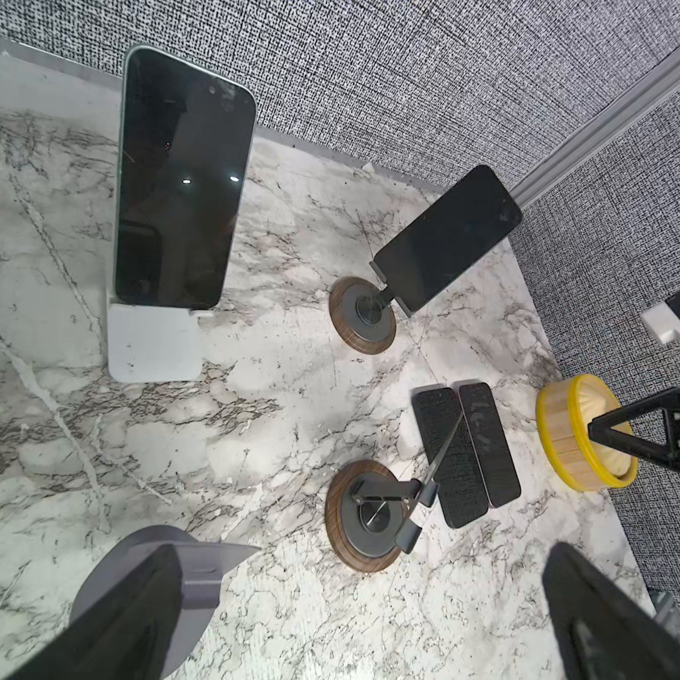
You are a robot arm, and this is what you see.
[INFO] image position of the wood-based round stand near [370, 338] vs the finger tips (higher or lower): higher
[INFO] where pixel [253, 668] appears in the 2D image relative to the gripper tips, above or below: below
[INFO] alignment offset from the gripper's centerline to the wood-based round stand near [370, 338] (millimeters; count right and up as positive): +15, -100
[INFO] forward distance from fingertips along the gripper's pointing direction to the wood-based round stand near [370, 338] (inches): 13
